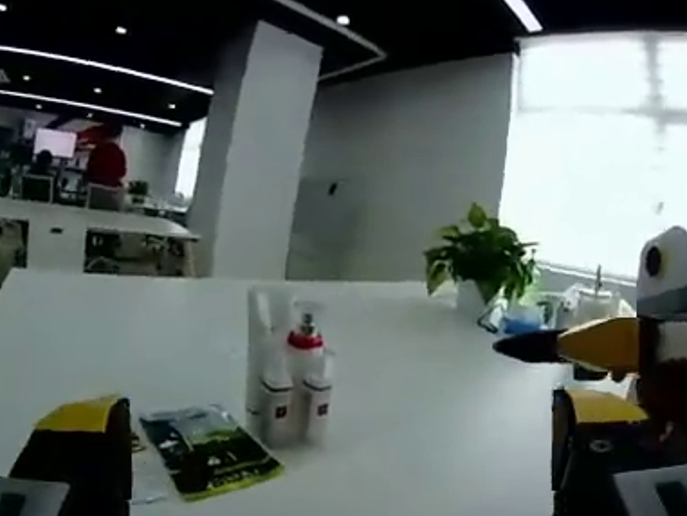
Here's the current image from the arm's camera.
real distance pixel [235, 210] to pixel [523, 221]: 2.08 m
pixel [388, 94] depth from viewpoint: 3.27 m
distance camera to pixel [235, 210]: 2.74 m
less depth (pixel [574, 264] vs pixel [478, 119]): pixel [574, 264]
pixel [352, 269] vs pixel [523, 221] farther: pixel [352, 269]
